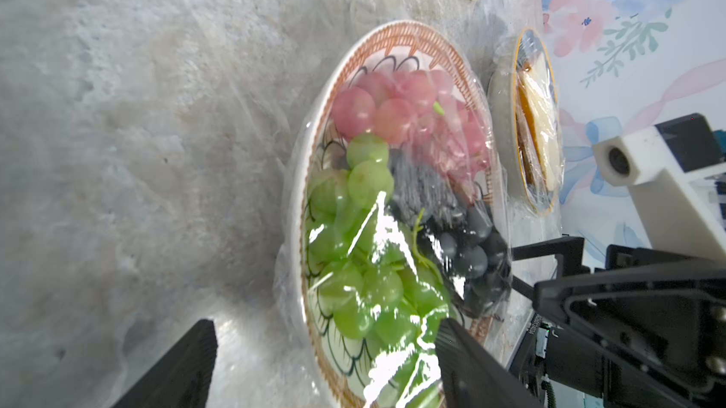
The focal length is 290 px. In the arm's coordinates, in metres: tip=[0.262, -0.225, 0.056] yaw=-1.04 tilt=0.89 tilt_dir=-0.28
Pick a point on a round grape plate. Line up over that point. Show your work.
Round grape plate: pixel (404, 46)
Where the gripper would land: (264, 295)
Error right in the picture ≈ 0.061 m
Error up in the picture ≈ 0.115 m
Picture right, in the arm's axes = (cos(yaw), sin(yaw)) = (cos(-1.04), sin(-1.04)) = (0.506, -0.862)
Picture up, in the arm's axes = (-sin(yaw), cos(yaw)) = (0.862, 0.506)
Move = error right × picture right + error up × picture up = 0.061 × (0.506, -0.862) + 0.115 × (0.862, 0.506) = (0.130, 0.006) m
Target = tip + move = (0.262, -0.225) + (0.130, 0.006) = (0.392, -0.219) m
Distance to move = √(0.130² + 0.006²) = 0.130 m
Lined up to begin with (within 0.02 m)? 0.130 ≥ 0.02, so no
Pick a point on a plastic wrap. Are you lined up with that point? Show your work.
Plastic wrap: pixel (521, 85)
Where the gripper would land: (264, 295)
Error right in the picture ≈ 0.260 m
Error up in the picture ≈ 0.141 m
Picture right, in the arm's axes = (cos(yaw), sin(yaw)) = (cos(-1.04), sin(-1.04)) = (0.506, -0.862)
Picture up, in the arm's axes = (-sin(yaw), cos(yaw)) = (0.862, 0.506)
Move = error right × picture right + error up × picture up = 0.260 × (0.506, -0.862) + 0.141 × (0.862, 0.506) = (0.253, -0.153) m
Target = tip + move = (0.262, -0.225) + (0.253, -0.153) = (0.515, -0.378) m
Distance to move = √(0.253² + (-0.153)²) = 0.296 m
Lined up (within 0.02 m)? 0.296 ≥ 0.02, so no
